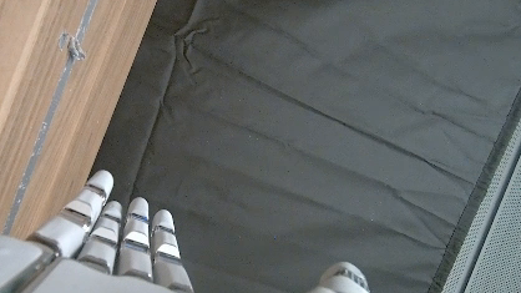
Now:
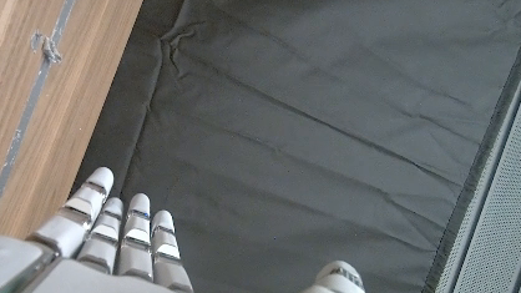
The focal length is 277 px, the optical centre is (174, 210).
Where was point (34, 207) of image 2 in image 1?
[55, 194]
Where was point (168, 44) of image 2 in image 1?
[182, 40]
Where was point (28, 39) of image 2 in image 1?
[56, 39]
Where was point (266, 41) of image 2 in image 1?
[278, 37]
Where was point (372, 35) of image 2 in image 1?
[385, 31]
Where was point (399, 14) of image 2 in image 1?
[414, 9]
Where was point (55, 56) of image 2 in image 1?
[79, 54]
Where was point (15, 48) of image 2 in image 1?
[45, 47]
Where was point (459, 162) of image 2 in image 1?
[472, 160]
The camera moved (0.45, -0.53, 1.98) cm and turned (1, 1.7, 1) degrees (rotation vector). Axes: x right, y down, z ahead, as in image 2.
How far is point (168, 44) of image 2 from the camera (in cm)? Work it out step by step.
In image 1: (182, 40)
Lens distortion: small, but non-square pixels can throw off triangulation
Depth ≈ 54.2 cm
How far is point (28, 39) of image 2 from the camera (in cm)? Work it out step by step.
In image 1: (56, 39)
Lens distortion: small, but non-square pixels can throw off triangulation
Depth ≈ 23.2 cm
